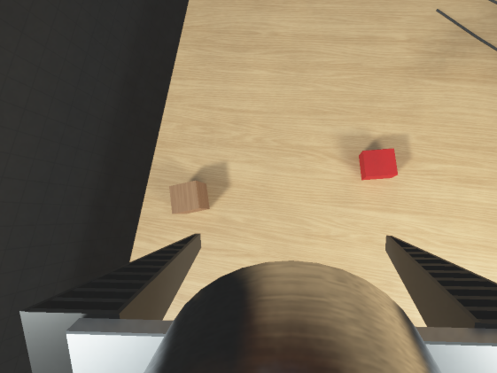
* **fingertip-to-block at (377, 164) lateral offset (cm; count right as positive):** 11.3
* **the cube at (189, 198) left-right offset relative to the gripper (cm; use signs: + is right):** -14.0
* **shift to point the jaws at point (351, 27) (cm; positive means right and up):** [9.5, 20.8]
* **TCP to point (276, 15) along tool axis (cm):** 34.8
* **distance, fingertips to point (444, 202) (cm):** 30.2
* **L/R of point (276, 15) w.r.t. gripper:** left
* **EE-frame vertical error the block at (377, 164) (cm; count up as positive):** 0.5
